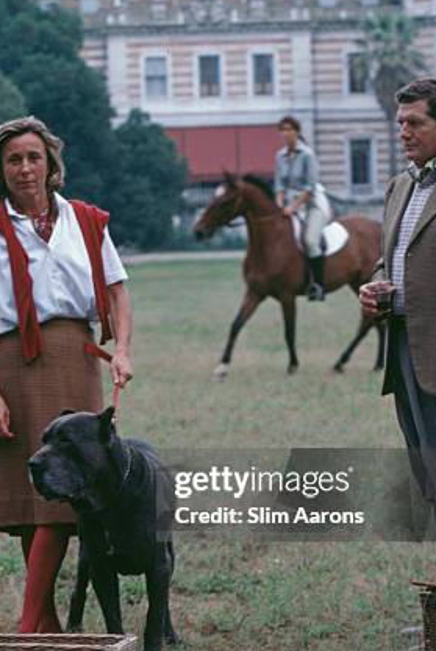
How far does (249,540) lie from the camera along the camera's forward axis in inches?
550

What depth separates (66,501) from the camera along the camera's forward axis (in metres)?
9.85

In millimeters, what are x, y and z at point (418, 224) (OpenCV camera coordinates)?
(702, -356, 10683)

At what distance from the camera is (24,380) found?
407 inches

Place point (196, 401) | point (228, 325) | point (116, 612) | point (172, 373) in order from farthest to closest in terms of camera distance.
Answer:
point (228, 325) → point (172, 373) → point (196, 401) → point (116, 612)

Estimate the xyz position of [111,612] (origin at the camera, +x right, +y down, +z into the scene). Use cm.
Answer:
(-36, 97, 1029)

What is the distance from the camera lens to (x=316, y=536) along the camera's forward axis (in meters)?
10.5

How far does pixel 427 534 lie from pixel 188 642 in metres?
1.06

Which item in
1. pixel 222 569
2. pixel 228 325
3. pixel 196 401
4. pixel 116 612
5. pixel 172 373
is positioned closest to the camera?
pixel 116 612

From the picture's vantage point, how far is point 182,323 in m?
41.2

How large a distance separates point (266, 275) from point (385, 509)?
17.6 meters

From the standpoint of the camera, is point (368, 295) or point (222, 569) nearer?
point (368, 295)

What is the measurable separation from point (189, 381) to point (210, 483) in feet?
55.1

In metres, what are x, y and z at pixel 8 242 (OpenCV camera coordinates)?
(-0.70, -0.28, 10.19)

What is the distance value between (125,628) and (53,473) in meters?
2.06

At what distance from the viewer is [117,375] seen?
400 inches

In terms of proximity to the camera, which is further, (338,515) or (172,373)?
(172,373)

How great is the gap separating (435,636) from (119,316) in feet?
5.10

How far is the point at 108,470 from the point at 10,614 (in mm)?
2195

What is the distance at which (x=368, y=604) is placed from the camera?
39.0 ft

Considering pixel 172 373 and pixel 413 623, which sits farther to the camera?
pixel 172 373

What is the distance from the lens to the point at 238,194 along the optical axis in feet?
94.1

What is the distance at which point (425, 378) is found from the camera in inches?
419
